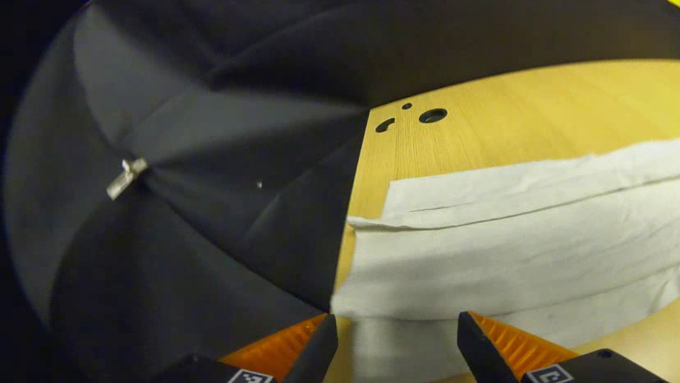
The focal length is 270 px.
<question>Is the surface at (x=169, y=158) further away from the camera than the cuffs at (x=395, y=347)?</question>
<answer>yes</answer>
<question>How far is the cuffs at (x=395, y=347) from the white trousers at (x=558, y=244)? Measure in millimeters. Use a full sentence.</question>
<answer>The real-world distance between the cuffs at (x=395, y=347) and the white trousers at (x=558, y=244) is approximately 162 millimeters.</answer>
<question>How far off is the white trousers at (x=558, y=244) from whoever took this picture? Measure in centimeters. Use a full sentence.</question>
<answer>The camera sees the white trousers at (x=558, y=244) at a depth of 15.2 centimeters.</answer>
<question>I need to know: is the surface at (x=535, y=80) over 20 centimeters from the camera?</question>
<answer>yes</answer>
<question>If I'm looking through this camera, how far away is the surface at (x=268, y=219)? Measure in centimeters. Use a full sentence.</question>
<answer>The surface at (x=268, y=219) appears at a camera distance of 56.6 centimeters.</answer>
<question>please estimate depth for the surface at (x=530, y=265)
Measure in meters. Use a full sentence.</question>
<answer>From the viewpoint of this photo, the surface at (x=530, y=265) is 0.156 meters away.</answer>
